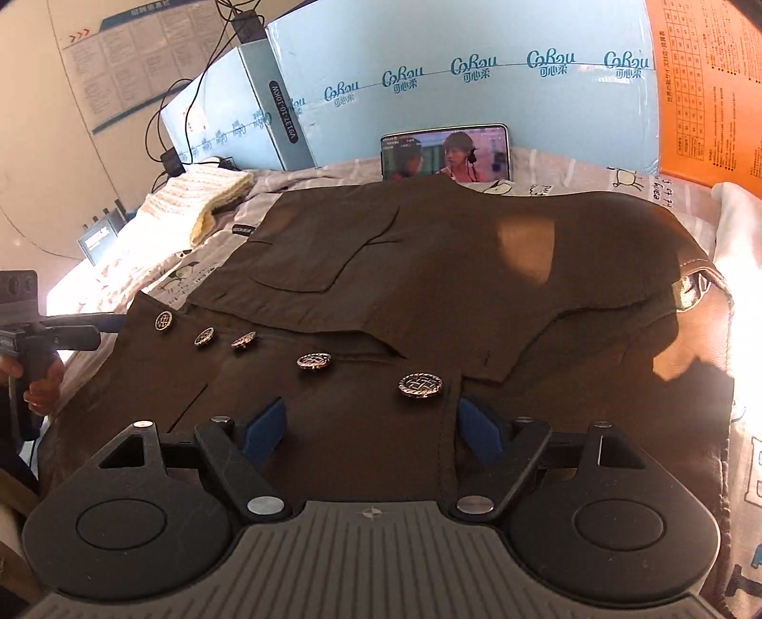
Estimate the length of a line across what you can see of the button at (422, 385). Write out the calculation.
Real size ≈ 1.8 cm
Edge pixels: (398, 385), (442, 385)
Size in the image = 442 - 398 = 44 px
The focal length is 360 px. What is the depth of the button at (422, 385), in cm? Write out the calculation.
Distance from the camera = focal length · real size / size in the image = 360 · 1.8 / 44 = 14.7 cm
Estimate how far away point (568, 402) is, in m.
0.14
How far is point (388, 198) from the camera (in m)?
0.33
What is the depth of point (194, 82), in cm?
52.3
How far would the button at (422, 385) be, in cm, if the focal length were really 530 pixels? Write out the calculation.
Distance from the camera = focal length · real size / size in the image = 530 · 1.8 / 44 = 21.7 cm
